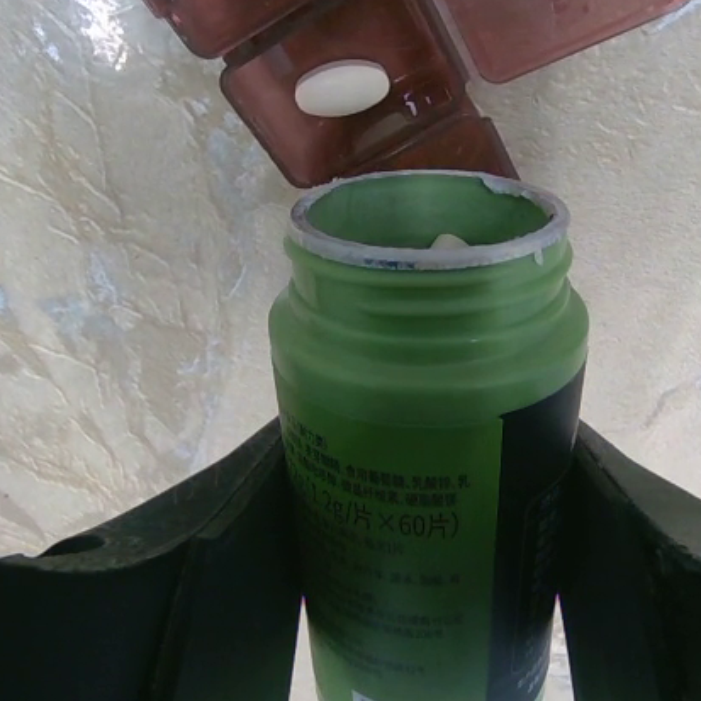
Query: Next: overall length of the white pill @ <340, 89>.
Result: 1.7 cm
Query: The green bottle or the white pill @ <340, 89>, farther from camera?
Result: the white pill
